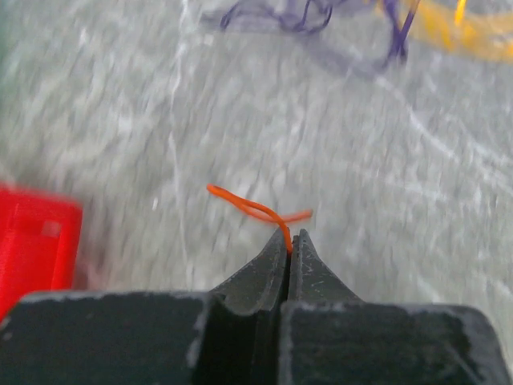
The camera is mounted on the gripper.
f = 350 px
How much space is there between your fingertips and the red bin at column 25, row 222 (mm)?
117 millimeters
